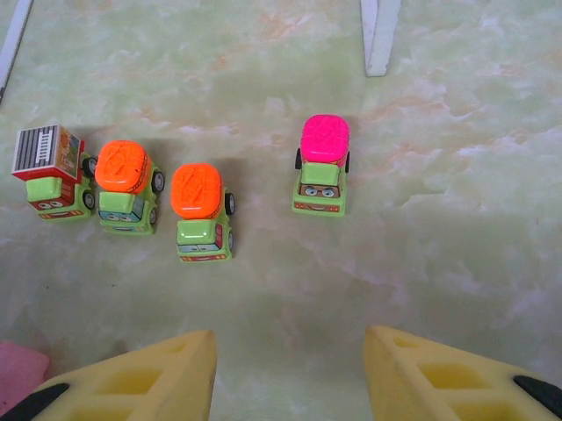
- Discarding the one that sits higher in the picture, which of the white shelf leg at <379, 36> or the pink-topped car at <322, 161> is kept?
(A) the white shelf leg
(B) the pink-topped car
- B
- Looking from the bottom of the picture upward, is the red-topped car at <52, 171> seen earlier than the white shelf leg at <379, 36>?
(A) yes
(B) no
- A
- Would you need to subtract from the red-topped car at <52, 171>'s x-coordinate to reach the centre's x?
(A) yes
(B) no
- B
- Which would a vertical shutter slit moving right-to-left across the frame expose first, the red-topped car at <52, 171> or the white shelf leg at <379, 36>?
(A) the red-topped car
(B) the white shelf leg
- B
